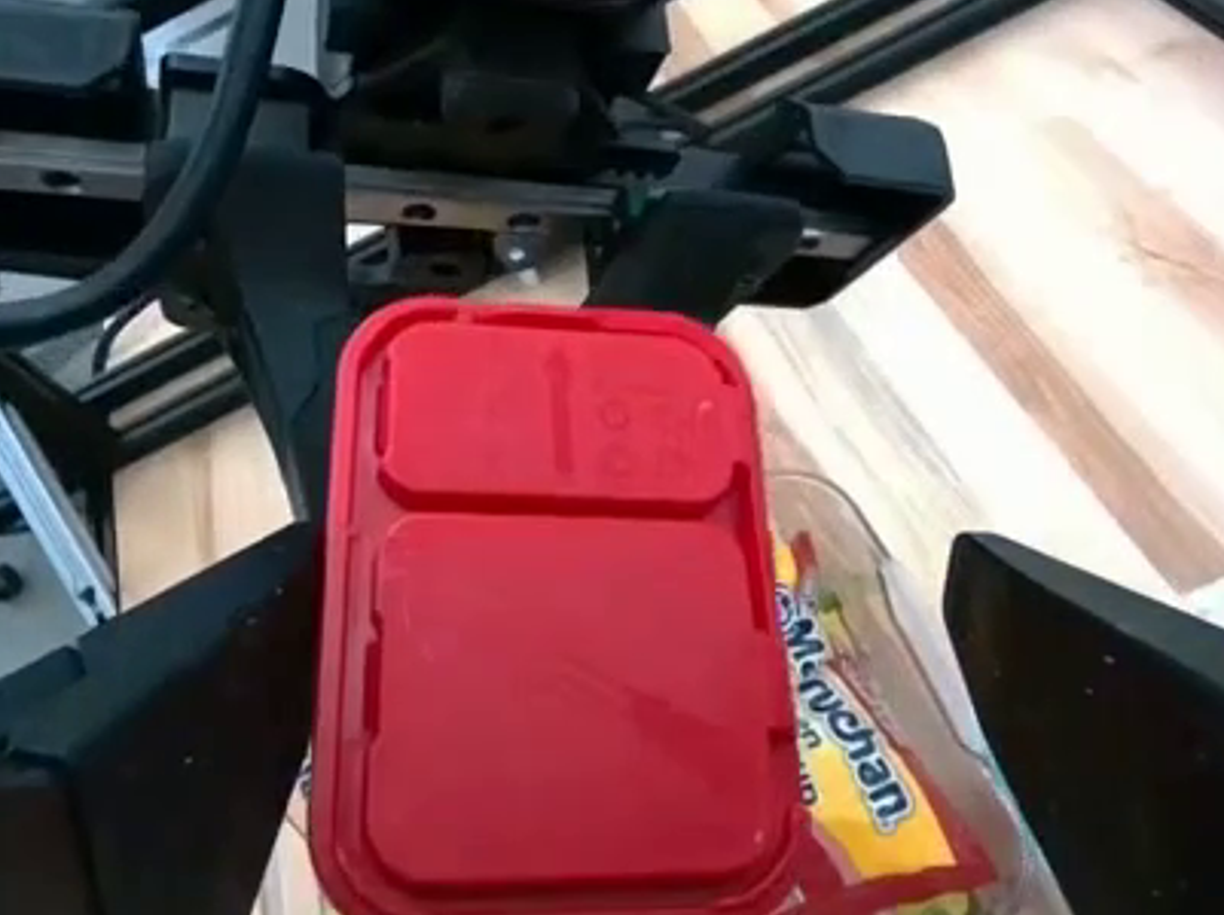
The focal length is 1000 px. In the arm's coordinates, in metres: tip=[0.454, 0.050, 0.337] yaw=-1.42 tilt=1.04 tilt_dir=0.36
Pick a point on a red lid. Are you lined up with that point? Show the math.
Red lid: pixel (541, 608)
Where the gripper would land if lowered straight down: (653, 569)
Offset right in the image ≈ -0.008 m
Offset up in the image ≈ -0.009 m
Image right, in the arm's axes = (cos(yaw), sin(yaw)) = (cos(-1.42), sin(-1.42)) = (0.150, -0.989)
Image up, in the arm's axes = (-sin(yaw), cos(yaw)) = (0.989, 0.150)
Move = offset right * image right + offset up * image up = -0.008 * (0.150, -0.989) + (-0.009) * (0.989, 0.150) = (-0.010, 0.007) m
Goal = tip + move = (0.454, 0.050) + (-0.010, 0.007) = (0.444, 0.057) m
Length of the move = sqrt((-0.010)^2 + 0.007^2) = 0.012 m
Lined up (within 0.02 m)? 0.012 < 0.02, so yes
